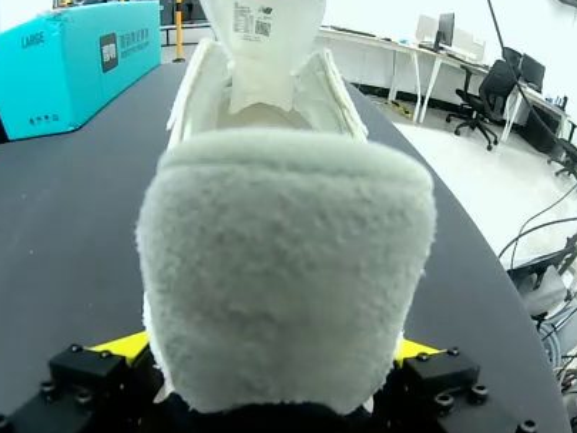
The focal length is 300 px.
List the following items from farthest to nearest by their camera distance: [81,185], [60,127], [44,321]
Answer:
1. [60,127]
2. [81,185]
3. [44,321]

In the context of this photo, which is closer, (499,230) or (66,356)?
(66,356)

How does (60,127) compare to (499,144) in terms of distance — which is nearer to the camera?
(60,127)

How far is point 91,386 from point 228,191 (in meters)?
0.063

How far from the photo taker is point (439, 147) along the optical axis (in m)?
2.309

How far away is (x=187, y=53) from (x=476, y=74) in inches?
124.87

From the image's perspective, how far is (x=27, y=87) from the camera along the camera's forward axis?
23.3 centimetres

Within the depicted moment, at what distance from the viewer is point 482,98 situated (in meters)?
2.320

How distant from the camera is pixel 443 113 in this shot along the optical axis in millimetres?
3189

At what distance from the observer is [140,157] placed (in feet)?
0.821

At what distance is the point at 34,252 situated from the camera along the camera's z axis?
14.9 cm

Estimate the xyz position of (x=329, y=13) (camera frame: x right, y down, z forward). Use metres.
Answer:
(0.460, -2.072, 2.539)

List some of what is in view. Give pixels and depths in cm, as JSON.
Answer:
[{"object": "teal box", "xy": [43, 57], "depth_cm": 21.7}, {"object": "white shoe", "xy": [282, 262], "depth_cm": 5.2}]

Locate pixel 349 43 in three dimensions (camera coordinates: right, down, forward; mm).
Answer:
(686, -1855, 2794)

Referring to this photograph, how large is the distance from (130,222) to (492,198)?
2.258 meters

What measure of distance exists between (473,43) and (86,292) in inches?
166.64

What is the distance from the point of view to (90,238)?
6.58 inches

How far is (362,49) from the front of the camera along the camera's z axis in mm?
2848
